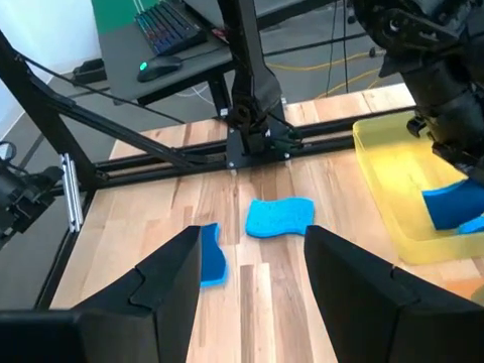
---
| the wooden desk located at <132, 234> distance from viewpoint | 593 millimetres. |
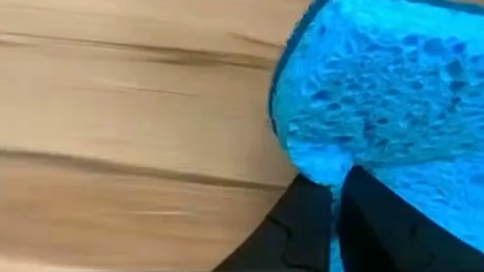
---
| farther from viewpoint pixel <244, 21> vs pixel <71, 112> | Pixel <71, 112>. |
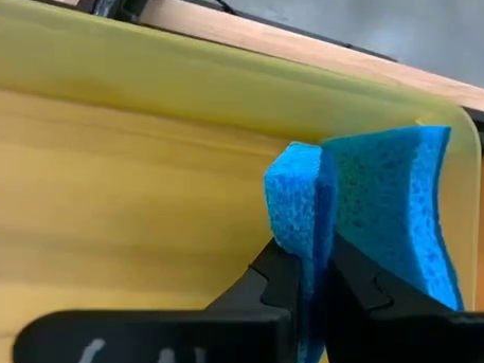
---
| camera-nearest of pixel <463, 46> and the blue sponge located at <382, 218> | The blue sponge located at <382, 218>. |
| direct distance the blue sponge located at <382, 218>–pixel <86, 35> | 117 millimetres. |
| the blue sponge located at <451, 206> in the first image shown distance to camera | 442 millimetres. |
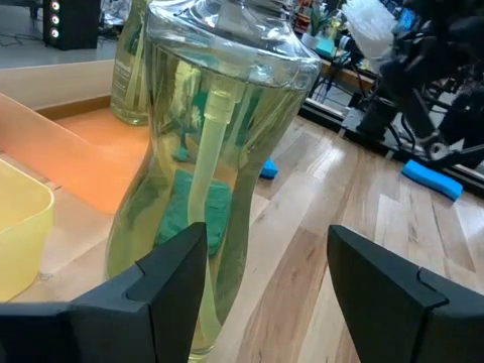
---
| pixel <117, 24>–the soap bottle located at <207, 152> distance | 4108 millimetres. |
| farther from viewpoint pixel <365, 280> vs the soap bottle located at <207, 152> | The soap bottle located at <207, 152>. |
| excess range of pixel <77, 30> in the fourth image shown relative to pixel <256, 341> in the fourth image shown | 2943 millimetres. |
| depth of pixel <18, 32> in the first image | 2932 millimetres. |
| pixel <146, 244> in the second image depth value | 150 millimetres. |
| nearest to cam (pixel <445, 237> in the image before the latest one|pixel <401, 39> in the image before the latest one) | Pixel <445, 237> in the image before the latest one. |
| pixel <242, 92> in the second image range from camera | 118 millimetres. |
